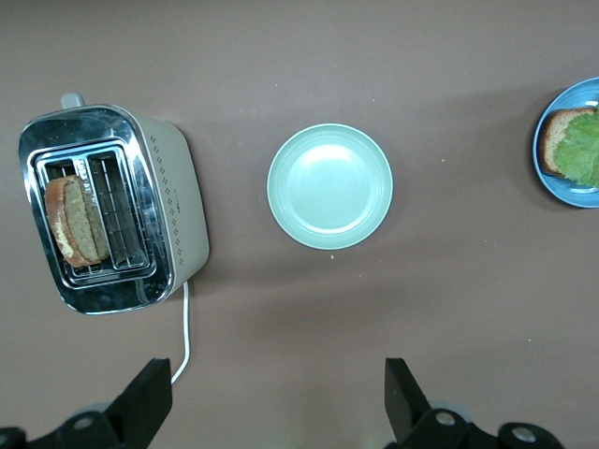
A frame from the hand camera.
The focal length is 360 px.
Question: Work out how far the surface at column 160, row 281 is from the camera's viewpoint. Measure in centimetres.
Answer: Around 44.3 cm.

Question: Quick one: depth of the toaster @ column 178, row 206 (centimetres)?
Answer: Around 48.5 cm.

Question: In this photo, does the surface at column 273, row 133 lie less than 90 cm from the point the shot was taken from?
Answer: Yes.

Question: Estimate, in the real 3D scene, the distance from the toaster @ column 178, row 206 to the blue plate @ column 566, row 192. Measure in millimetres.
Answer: Around 598 mm.

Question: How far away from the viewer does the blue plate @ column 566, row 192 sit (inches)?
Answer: Around 22.7 in.

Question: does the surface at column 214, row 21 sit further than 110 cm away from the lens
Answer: No.

